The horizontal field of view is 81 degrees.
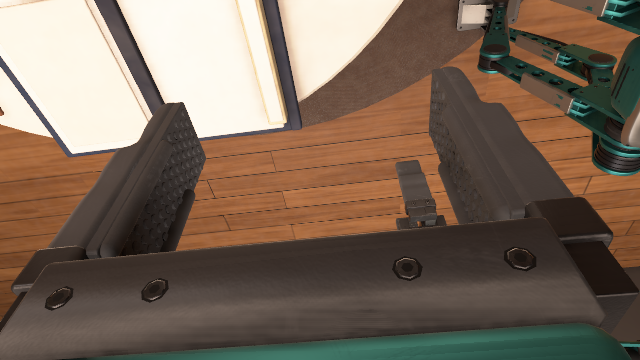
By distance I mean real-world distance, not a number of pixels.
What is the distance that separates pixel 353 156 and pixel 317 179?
0.223 meters

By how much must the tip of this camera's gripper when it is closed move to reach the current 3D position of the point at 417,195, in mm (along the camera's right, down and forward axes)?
(111, 42, 263)

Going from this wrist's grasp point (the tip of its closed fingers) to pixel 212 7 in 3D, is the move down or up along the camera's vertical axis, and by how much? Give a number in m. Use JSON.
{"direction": "up", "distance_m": 0.240}

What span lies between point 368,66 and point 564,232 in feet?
4.833

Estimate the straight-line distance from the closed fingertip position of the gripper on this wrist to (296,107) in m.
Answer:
0.569

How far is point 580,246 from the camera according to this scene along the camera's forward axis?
7.2cm

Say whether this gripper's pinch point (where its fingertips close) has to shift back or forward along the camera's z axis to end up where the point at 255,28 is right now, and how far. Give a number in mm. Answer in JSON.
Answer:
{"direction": "forward", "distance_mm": 427}

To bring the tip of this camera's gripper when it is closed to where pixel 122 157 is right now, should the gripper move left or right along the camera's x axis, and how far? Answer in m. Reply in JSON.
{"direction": "left", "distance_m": 0.058}

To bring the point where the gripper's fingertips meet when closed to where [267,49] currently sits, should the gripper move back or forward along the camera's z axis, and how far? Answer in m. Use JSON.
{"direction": "forward", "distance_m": 0.456}

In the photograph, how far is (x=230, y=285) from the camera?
0.209ft

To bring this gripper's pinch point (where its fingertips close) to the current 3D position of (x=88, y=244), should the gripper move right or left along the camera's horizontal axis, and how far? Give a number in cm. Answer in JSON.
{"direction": "left", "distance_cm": 5.2}

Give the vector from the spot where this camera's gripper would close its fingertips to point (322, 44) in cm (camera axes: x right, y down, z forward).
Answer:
(0.8, -20.9, 50.1)

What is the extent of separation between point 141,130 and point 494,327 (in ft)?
2.527

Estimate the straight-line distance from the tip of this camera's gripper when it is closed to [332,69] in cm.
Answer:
56.4

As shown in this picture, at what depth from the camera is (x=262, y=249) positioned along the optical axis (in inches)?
2.72

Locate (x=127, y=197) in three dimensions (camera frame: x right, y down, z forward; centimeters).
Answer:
(-5.3, 0.5, 10.4)

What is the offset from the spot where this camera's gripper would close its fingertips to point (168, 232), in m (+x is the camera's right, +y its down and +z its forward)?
(-0.045, 0.042, -0.028)

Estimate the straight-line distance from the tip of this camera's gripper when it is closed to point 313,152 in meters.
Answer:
1.611

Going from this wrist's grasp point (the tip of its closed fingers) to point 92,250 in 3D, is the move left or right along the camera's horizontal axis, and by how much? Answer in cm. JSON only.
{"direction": "left", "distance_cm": 5.0}

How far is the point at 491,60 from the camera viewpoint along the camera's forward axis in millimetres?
959
